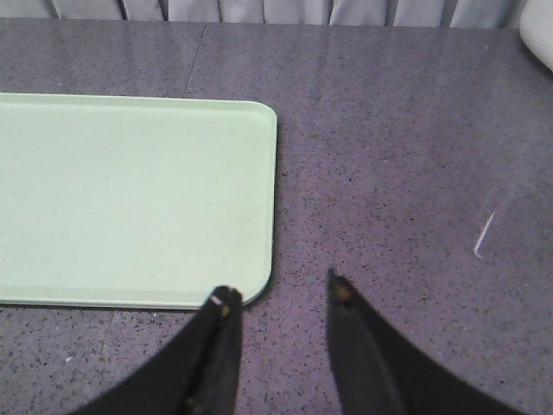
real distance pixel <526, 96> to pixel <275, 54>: 32.2 cm
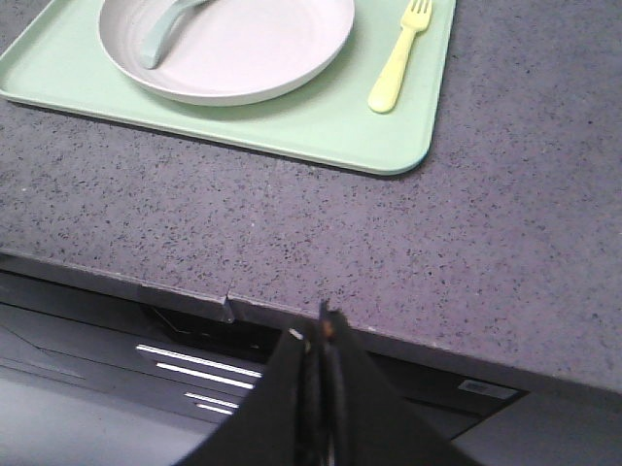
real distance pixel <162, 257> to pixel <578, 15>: 44.1 cm
